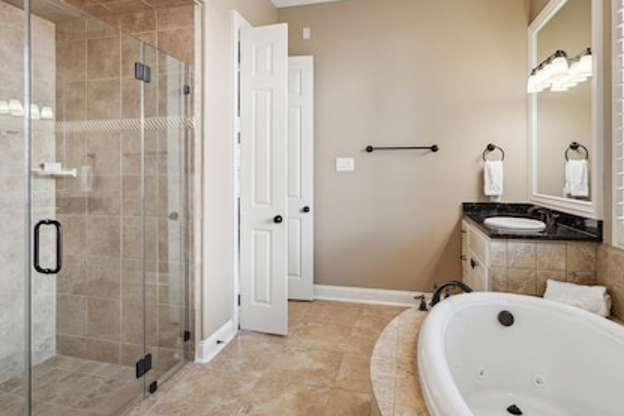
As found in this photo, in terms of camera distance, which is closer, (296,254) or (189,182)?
(189,182)

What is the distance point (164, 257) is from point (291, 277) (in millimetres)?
1385

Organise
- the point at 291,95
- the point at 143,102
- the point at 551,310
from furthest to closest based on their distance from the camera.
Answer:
the point at 291,95
the point at 143,102
the point at 551,310

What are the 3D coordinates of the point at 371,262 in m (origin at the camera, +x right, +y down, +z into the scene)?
(0.53, 0.46, 3.23)

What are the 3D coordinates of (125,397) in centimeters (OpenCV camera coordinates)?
(-98, 96, 191)

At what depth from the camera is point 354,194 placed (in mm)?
3204

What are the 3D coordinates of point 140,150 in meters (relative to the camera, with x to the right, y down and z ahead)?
(-1.03, -0.36, 2.04)

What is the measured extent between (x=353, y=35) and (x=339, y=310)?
8.06ft

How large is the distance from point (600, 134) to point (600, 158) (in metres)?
0.12

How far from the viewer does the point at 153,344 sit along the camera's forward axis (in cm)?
212

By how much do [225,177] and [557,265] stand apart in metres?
2.07

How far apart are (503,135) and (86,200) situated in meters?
3.07

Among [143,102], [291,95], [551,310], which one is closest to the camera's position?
[551,310]

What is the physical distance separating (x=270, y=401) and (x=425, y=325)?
97 centimetres

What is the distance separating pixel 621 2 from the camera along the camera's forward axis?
61.2 inches

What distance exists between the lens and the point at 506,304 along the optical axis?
1727mm

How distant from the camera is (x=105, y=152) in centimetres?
202

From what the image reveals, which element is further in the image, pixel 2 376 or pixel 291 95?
pixel 291 95

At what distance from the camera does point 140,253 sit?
211 cm

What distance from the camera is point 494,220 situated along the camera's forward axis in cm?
233

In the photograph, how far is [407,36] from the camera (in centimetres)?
294

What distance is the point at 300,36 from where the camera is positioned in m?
3.16

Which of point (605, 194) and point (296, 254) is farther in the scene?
point (296, 254)
